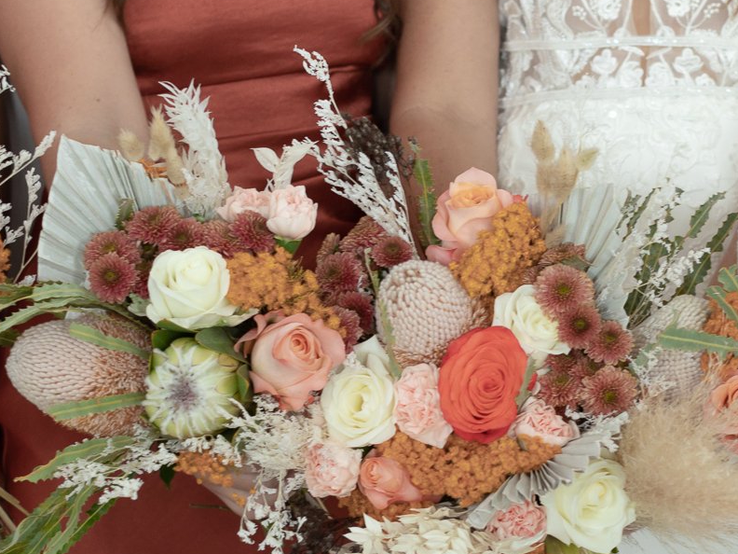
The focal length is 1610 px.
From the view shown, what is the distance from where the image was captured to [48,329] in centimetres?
199

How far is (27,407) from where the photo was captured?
2567 millimetres

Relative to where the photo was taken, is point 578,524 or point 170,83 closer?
point 578,524

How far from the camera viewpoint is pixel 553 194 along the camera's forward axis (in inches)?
73.1

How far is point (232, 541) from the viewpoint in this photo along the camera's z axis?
8.32 feet

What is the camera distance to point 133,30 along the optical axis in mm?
2623

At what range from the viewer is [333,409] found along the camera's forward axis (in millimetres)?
1807

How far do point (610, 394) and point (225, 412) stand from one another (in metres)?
0.46

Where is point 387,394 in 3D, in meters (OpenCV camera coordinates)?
(0.02, 0.13, 1.79)

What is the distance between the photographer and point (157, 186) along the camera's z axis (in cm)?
203

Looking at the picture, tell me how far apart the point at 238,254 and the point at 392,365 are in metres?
0.23

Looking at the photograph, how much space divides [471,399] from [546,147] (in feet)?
1.00

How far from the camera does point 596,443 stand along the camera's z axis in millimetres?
1754

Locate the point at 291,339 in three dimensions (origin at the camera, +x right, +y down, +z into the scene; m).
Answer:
(-0.09, 0.07, 1.87)

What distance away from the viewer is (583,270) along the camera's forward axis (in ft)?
6.03

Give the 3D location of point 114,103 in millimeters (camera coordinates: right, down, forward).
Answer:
(-385, -262, 2548)

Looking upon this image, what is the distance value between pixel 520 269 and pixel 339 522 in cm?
43

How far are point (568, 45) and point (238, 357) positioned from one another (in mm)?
841

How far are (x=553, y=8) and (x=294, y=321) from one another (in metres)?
0.85

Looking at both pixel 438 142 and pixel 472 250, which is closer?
pixel 472 250

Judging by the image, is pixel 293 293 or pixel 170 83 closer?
pixel 293 293
